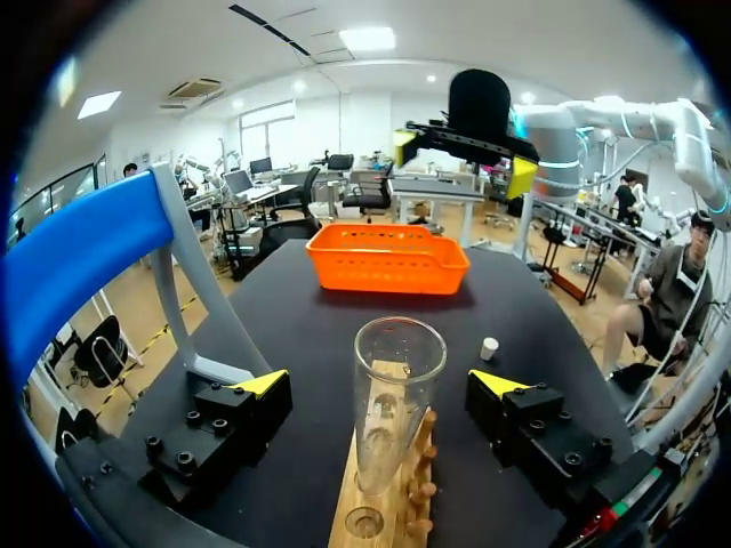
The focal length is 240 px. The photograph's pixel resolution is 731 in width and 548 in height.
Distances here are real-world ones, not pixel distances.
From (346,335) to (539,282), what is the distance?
0.47 meters

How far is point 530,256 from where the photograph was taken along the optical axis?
2.18 metres

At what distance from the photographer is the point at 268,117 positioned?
419.9 centimetres

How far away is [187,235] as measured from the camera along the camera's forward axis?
15.7 centimetres

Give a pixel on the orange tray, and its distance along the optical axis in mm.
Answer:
[388,258], 400 mm

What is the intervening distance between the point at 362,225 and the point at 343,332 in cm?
26.6

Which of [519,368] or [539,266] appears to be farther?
[539,266]

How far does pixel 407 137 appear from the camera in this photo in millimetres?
189

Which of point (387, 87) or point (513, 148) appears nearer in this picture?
point (513, 148)

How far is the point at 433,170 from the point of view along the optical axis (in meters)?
3.35

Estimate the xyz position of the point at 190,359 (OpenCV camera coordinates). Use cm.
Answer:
(-26.1, 10.3, 25.3)

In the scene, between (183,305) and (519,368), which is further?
(183,305)

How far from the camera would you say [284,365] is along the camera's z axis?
0.30m

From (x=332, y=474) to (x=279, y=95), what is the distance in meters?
5.61

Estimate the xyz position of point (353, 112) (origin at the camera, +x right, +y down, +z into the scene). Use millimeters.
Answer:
(-489, -3591, 4081)

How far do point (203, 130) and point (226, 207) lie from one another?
4275 millimetres

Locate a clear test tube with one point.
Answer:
(387, 389)

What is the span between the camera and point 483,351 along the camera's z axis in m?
0.30

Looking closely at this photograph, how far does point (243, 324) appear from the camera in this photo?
361 millimetres
